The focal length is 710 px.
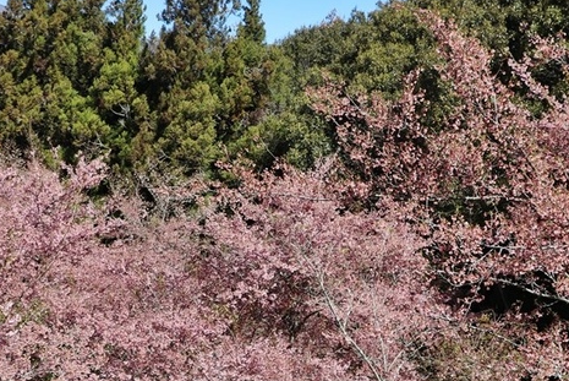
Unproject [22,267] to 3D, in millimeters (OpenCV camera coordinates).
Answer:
(-3563, 1046, 9492)

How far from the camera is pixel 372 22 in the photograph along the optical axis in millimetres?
16866

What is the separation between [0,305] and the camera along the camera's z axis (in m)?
7.99

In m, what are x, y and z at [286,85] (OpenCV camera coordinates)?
(0.05, -2.92, 19.59)

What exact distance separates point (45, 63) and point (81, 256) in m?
10.8

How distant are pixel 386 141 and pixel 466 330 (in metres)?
4.61

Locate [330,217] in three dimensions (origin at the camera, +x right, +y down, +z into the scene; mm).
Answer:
(571, 332, 8801)

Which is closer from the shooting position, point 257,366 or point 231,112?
point 257,366

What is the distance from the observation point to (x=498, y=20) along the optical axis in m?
13.5

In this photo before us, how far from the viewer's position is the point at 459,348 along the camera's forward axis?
33.5 feet

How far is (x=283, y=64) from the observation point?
65.8 ft

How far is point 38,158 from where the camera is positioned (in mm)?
18577

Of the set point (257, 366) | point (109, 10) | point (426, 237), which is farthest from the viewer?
point (109, 10)

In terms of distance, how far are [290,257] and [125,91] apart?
41.4 ft

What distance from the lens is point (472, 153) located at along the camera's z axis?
8769mm

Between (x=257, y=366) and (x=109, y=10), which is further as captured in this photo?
(x=109, y=10)

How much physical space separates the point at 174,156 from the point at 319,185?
931 centimetres

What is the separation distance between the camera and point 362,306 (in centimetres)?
821

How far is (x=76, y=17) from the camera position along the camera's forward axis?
70.4 feet

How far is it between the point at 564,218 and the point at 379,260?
14.9 ft

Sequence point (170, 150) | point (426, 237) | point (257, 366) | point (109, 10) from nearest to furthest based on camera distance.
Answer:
point (257, 366), point (426, 237), point (170, 150), point (109, 10)

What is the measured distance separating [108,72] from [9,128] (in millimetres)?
3110
